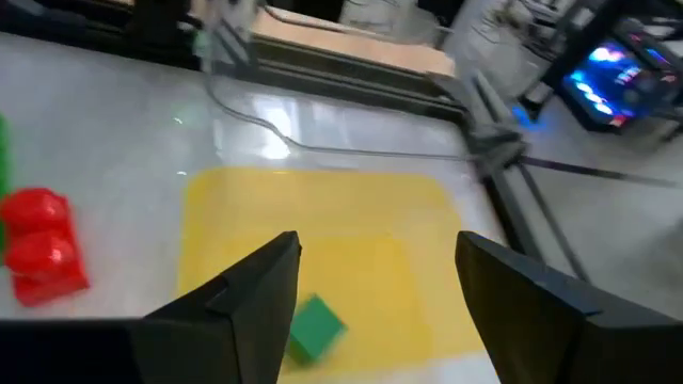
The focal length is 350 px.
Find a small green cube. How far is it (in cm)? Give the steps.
Location: (315, 328)
Opposite edges: (291, 354), (330, 309)
Size in the image = √((330 − 291)² + (354 − 309)²) = 60 px
Physical size ≈ 3.6 cm
Distance = focal length × physical size ÷ size in the image = 350 × 3.6 ÷ 60 = 21.0 cm
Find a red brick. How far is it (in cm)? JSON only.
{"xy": [40, 256], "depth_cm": 18.6}
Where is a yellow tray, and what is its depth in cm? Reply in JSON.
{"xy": [352, 230], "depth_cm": 30.6}
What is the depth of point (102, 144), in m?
0.290
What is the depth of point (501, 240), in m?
0.354
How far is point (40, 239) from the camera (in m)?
0.191
